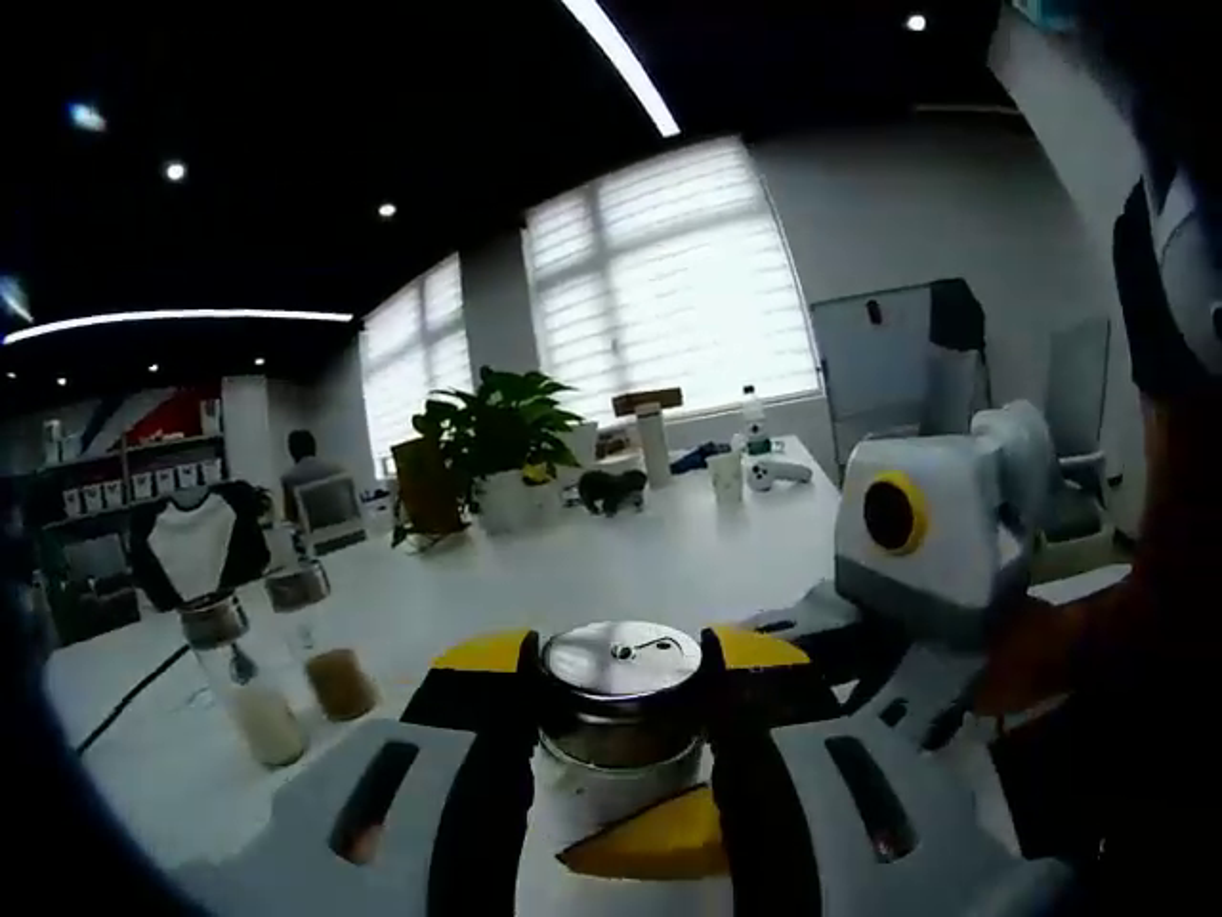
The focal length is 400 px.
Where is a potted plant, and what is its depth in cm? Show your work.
Location: (499, 430)
Endpoints: (453, 475), (560, 407)
Apparent span = √((560 − 453)² + (475 − 407)²) = 127 px
Physical span ≈ 27.5 cm
Depth = focal length × physical span / apparent span = 400 × 27.5 / 127 = 86.6 cm
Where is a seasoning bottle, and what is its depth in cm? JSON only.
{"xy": [298, 591], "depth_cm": 20.0}
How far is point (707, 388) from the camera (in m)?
2.274
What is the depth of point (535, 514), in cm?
84.2
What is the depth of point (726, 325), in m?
2.169
